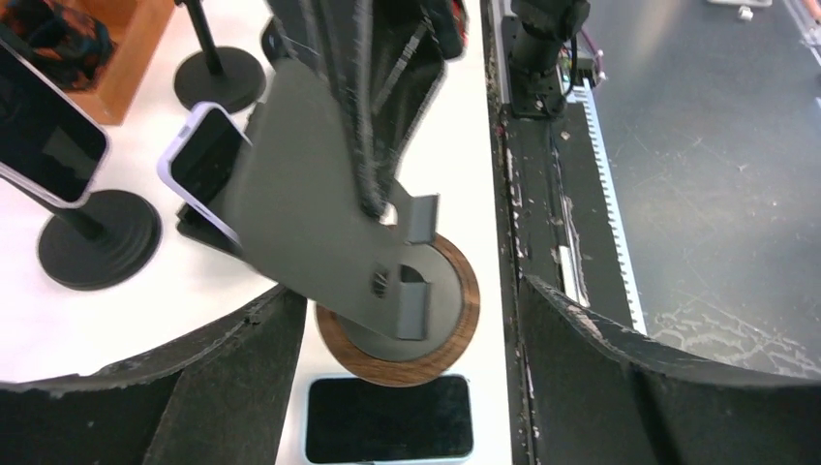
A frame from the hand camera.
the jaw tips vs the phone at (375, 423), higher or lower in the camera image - Higher.
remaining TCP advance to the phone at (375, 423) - 0.02 m.
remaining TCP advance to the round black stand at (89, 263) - 0.16 m.
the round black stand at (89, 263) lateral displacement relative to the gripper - Left 0.32 m.
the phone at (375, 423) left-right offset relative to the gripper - Left 0.03 m.
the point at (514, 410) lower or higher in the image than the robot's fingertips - Lower.
